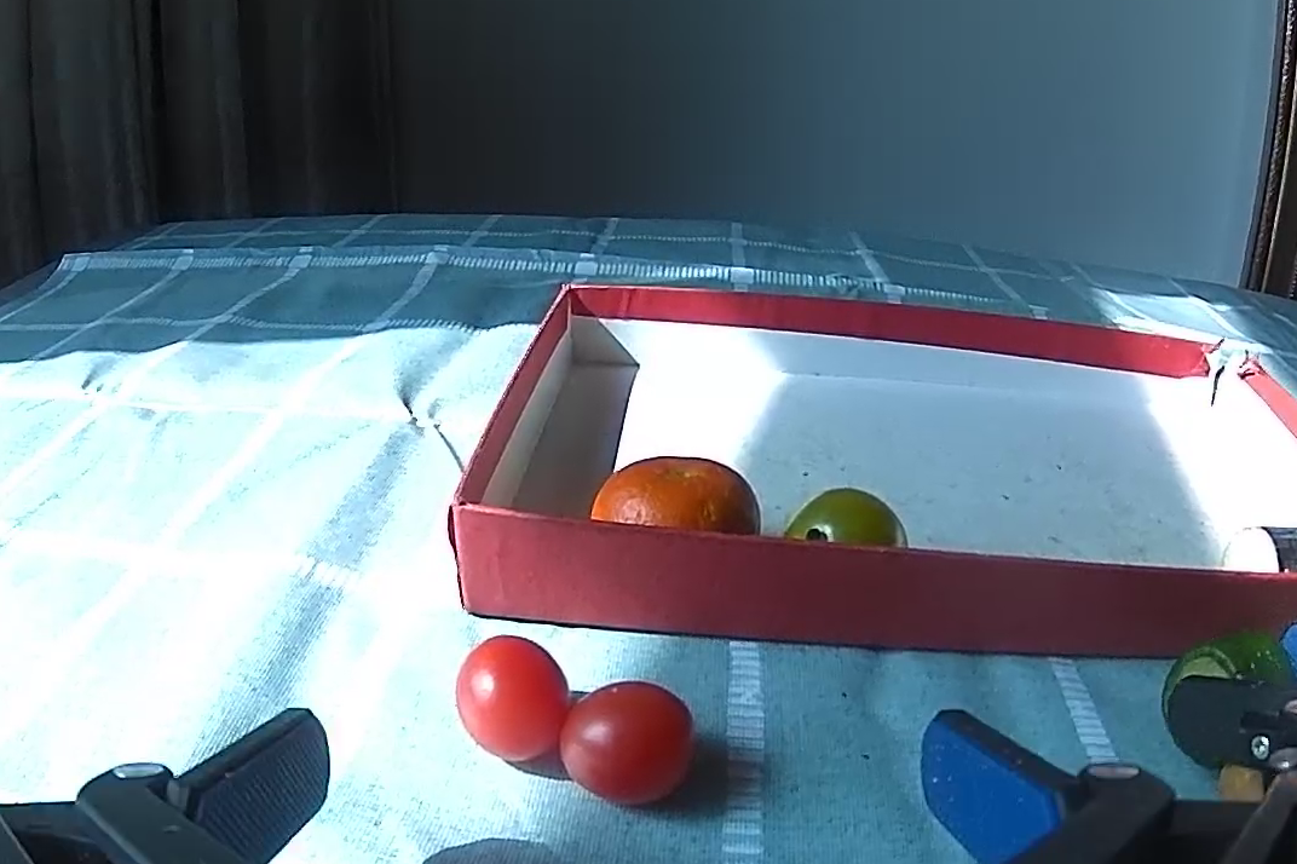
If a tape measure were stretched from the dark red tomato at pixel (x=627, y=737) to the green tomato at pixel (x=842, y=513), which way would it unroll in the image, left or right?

right

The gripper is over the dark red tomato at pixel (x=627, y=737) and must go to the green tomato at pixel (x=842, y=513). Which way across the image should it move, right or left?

right

